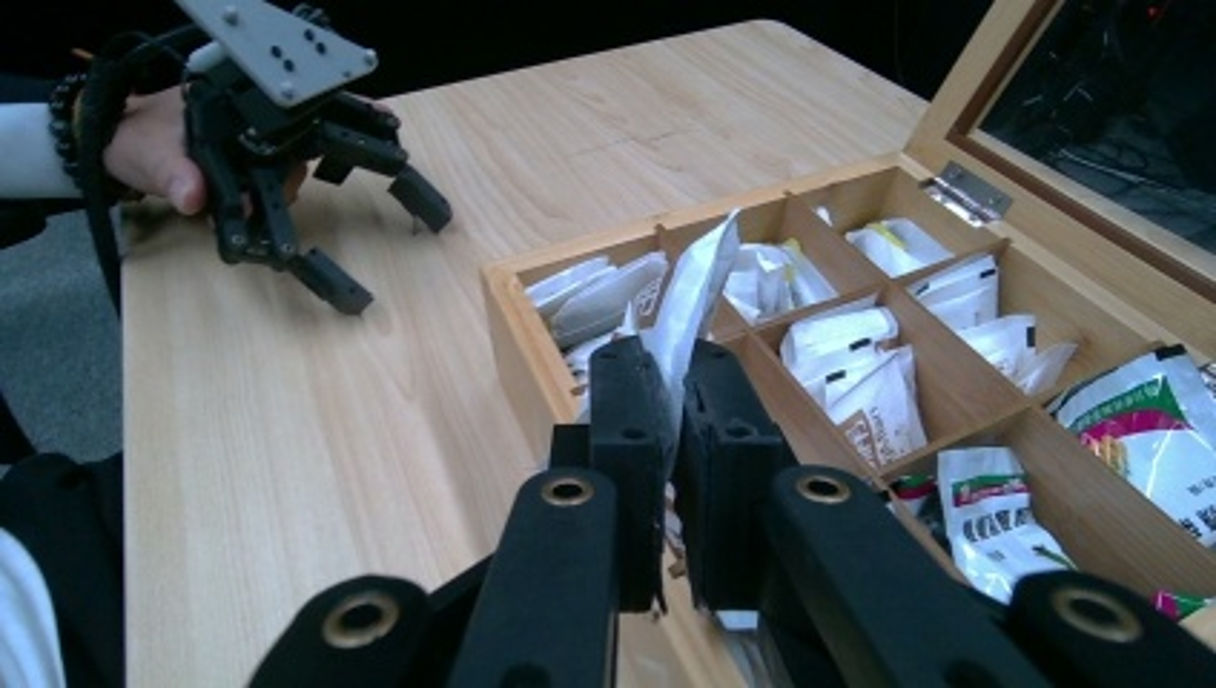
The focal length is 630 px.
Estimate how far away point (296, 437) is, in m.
0.290
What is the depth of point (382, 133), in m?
0.370
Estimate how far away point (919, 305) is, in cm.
24.5
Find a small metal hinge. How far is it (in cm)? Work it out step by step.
Pixel: (956, 187)
Endpoints: (938, 175), (1000, 216)
Size in pixels = √((1000 − 938)² + (216 − 175)²) = 74 px
True size ≈ 3.6 cm
Depth = focal length × true size ÷ size in pixels = 630 × 3.6 ÷ 74 = 30.6 cm
